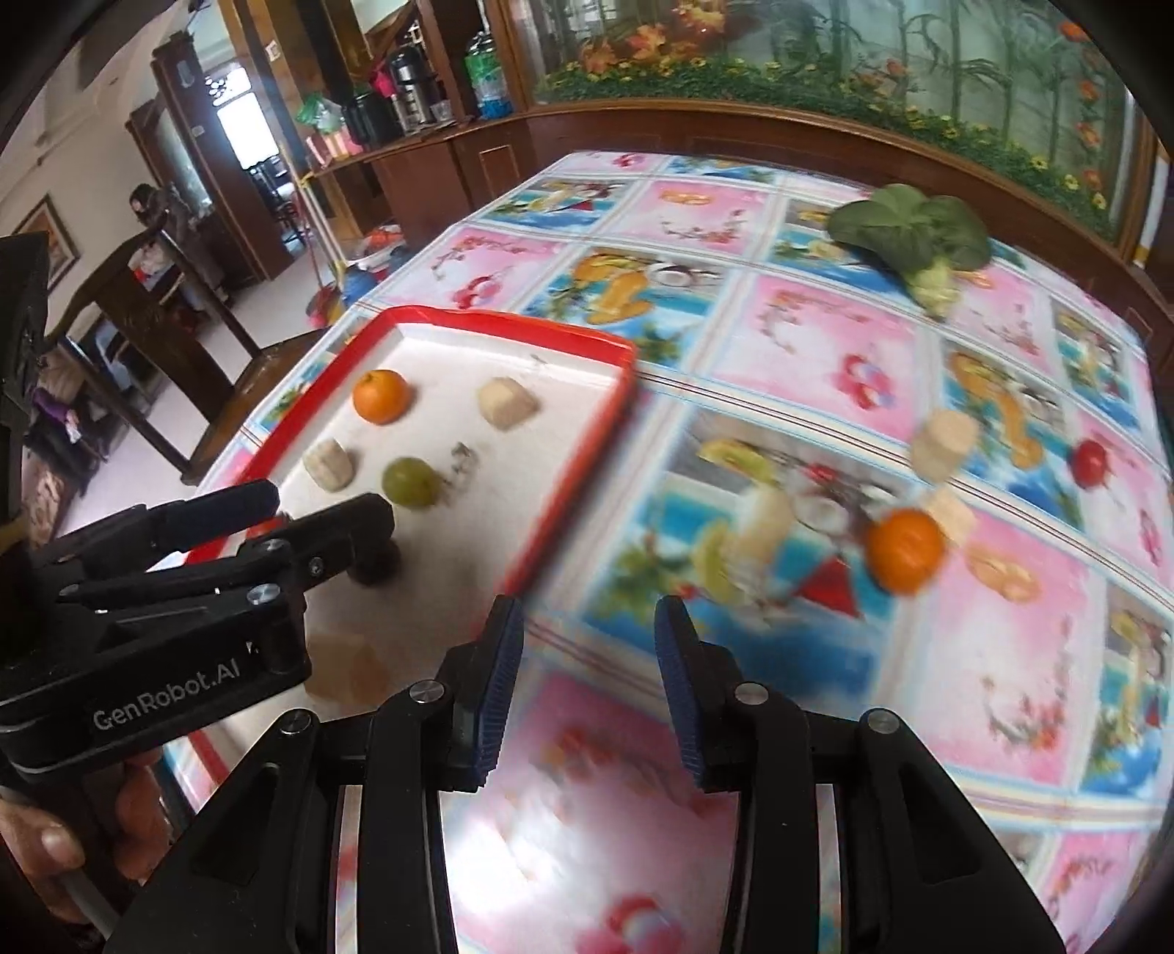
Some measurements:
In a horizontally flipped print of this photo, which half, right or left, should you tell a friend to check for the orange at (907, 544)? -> Left
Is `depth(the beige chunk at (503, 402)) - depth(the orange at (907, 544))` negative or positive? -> Positive
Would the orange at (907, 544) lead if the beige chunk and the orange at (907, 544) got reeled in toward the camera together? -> Yes
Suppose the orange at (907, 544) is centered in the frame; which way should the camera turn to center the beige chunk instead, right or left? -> Left
